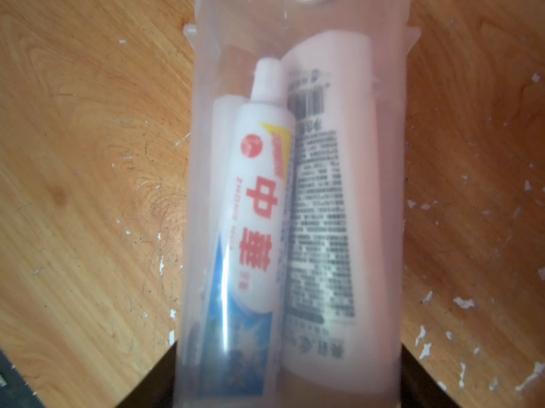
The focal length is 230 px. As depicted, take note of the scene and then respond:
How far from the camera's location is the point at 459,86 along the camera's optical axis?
4.73 inches

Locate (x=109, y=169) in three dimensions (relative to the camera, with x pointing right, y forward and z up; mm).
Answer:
(-111, 165, 23)

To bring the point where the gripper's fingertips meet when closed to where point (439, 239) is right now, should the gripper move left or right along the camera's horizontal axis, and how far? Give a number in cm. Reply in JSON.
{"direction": "right", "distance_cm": 9.0}

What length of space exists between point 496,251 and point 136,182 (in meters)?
0.226

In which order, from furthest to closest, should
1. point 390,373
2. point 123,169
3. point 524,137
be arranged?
point 123,169, point 524,137, point 390,373

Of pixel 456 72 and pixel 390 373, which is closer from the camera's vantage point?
pixel 390 373

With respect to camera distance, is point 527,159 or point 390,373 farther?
point 527,159

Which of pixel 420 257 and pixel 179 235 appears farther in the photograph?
pixel 179 235

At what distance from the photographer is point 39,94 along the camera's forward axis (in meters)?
0.172

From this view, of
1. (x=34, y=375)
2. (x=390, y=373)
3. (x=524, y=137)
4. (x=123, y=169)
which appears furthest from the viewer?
(x=34, y=375)

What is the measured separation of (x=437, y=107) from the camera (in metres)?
0.123

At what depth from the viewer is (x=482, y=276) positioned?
0.407ft

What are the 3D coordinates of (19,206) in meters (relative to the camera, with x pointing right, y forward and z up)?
(-0.184, 0.180, -0.002)

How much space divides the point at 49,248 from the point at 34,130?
0.080 m

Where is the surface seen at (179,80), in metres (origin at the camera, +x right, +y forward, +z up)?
(-0.060, 0.151, 0.075)

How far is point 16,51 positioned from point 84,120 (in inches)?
2.80

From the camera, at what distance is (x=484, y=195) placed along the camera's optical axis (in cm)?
12.1

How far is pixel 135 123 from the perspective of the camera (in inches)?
6.27

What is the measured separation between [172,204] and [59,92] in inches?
4.37

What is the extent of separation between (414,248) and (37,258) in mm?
260

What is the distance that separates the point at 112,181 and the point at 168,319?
96 millimetres

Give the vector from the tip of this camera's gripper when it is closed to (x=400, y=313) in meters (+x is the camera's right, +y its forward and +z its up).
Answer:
(0.069, 0.035, -0.012)

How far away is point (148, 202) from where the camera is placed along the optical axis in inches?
6.32

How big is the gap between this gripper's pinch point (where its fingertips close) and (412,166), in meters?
0.107

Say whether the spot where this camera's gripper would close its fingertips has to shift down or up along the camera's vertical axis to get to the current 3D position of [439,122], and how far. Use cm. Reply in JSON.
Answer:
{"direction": "up", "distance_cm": 9.2}

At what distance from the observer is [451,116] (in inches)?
4.80

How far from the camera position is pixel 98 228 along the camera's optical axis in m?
0.169
